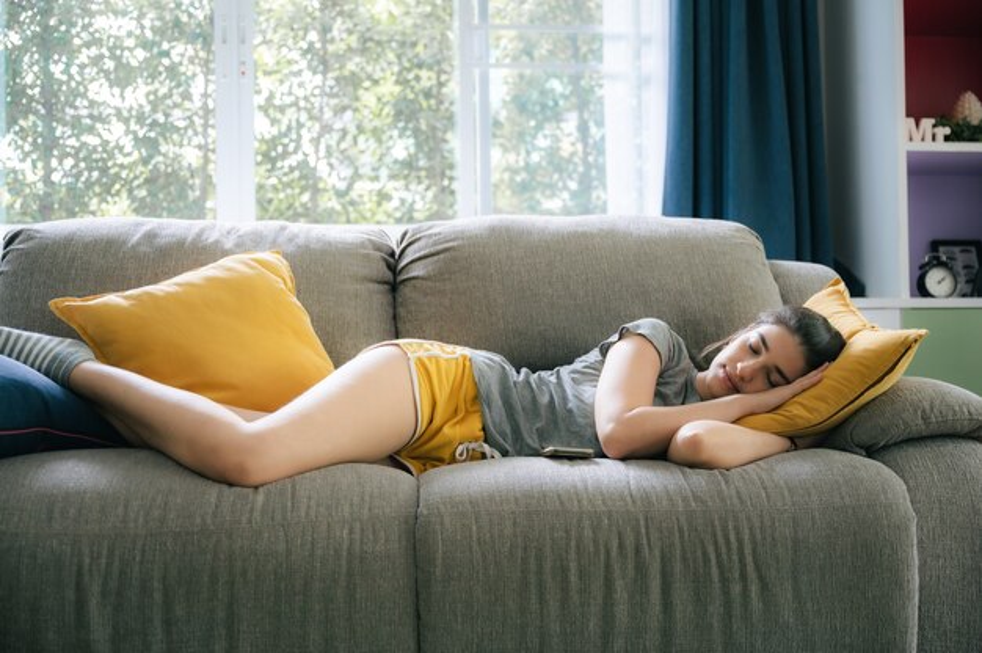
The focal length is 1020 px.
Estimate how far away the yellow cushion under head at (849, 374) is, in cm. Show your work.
Opposite edges: (839, 277), (751, 429)
Physical span ≈ 31.4 cm
Span in the image = √((839 − 751)² + (429 − 277)²) = 176 px
Distance = focal length × physical span ÷ span in the image = 1020 × 31.4 ÷ 176 = 182.0 cm
